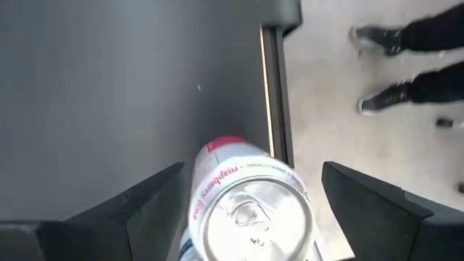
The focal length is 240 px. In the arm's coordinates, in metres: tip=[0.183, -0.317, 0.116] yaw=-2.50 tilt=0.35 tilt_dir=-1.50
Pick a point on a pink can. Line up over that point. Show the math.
Pink can: pixel (243, 206)
Where the gripper would land: (255, 173)
Offset right in the picture ≈ -0.005 m
Offset up in the picture ≈ -0.017 m
Picture right, in the arm's axes = (cos(yaw), sin(yaw)) = (cos(-2.50), sin(-2.50)) = (-0.801, -0.598)
Picture up, in the arm's axes = (-sin(yaw), cos(yaw)) = (0.598, -0.801)
Move = offset right · picture right + offset up · picture up = -0.005 · (-0.801, -0.598) + (-0.017) · (0.598, -0.801) = (-0.006, 0.017) m
Goal = tip + move = (0.183, -0.317) + (-0.006, 0.017) = (0.177, -0.300) m
Distance to move = √((-0.006)² + 0.017²) = 0.018 m
Lined up to begin with (within 0.02 m)? 0.018 < 0.02, so yes
